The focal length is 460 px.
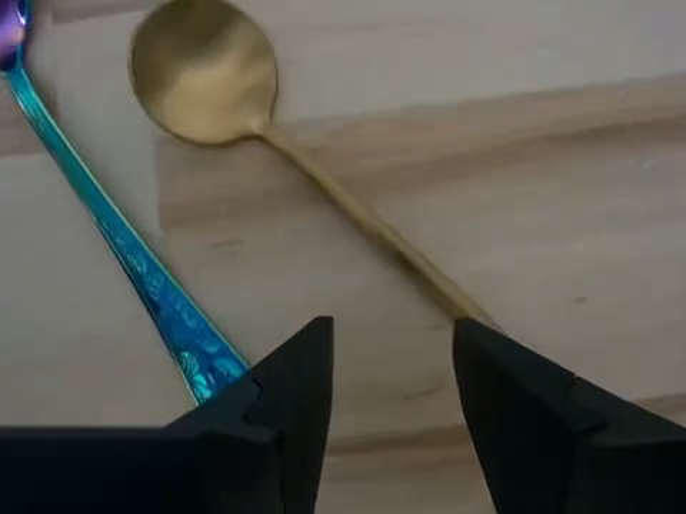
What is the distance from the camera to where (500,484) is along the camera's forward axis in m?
0.079

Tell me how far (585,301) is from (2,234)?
6.62 inches

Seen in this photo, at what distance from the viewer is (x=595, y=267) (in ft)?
0.422

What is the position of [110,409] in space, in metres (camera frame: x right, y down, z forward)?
(-0.065, 0.042, 0.130)

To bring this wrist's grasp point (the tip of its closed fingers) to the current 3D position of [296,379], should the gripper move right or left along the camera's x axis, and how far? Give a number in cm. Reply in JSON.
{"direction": "left", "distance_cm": 2.1}

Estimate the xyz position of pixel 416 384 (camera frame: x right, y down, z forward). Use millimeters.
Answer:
(20, 35, 127)

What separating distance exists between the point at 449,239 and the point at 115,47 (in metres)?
0.115

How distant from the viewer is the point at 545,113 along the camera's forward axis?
0.440 feet

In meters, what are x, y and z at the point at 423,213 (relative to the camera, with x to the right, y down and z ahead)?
(0.023, -0.012, 0.132)

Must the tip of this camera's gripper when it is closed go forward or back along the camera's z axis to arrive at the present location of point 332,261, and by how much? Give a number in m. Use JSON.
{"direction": "forward", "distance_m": 0.023}

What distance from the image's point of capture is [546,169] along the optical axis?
132 mm

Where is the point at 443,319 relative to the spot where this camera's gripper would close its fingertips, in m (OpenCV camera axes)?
(0.015, -0.003, 0.020)

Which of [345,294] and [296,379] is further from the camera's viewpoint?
[345,294]

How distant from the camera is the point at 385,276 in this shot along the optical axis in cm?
13.0

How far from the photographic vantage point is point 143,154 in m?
0.137

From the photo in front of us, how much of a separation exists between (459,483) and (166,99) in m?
0.137

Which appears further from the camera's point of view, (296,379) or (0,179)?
(0,179)

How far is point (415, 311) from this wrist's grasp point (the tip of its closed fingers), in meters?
0.022

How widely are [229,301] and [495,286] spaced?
2.96 inches

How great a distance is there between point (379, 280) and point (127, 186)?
0.078 meters

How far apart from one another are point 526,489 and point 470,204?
8.1 cm

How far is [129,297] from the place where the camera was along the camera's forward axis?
13.3 centimetres

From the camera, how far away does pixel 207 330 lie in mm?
128

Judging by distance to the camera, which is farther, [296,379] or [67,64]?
[67,64]

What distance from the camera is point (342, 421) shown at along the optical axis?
127 millimetres
